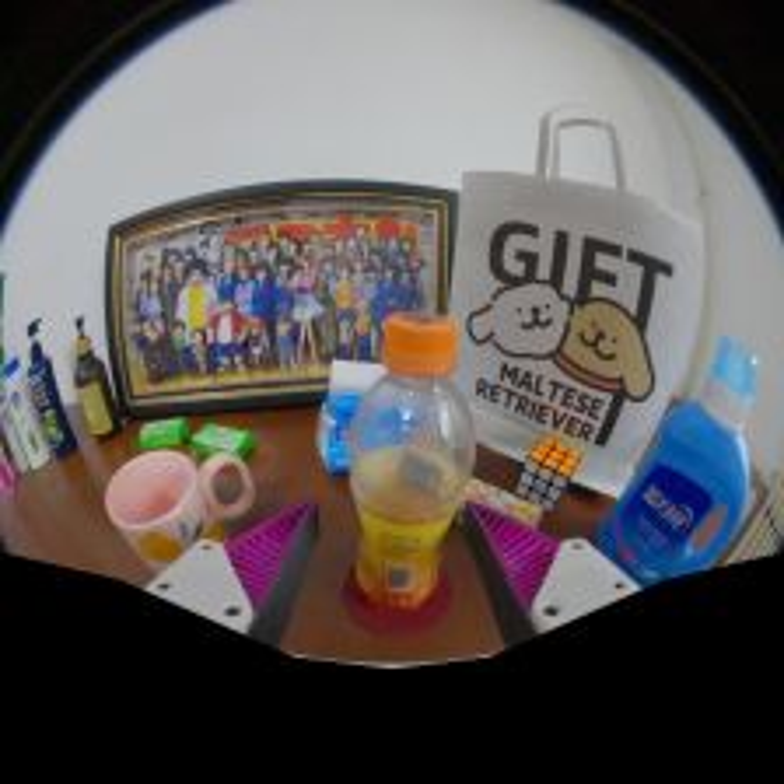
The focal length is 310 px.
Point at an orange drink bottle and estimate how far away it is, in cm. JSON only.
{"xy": [411, 442], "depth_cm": 12.5}
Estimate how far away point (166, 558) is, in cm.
15.2
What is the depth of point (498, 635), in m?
0.170
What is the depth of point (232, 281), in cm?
39.2
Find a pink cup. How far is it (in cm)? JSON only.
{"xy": [162, 505], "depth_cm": 21.1}
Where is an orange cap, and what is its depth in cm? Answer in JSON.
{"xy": [414, 344], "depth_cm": 11.7}
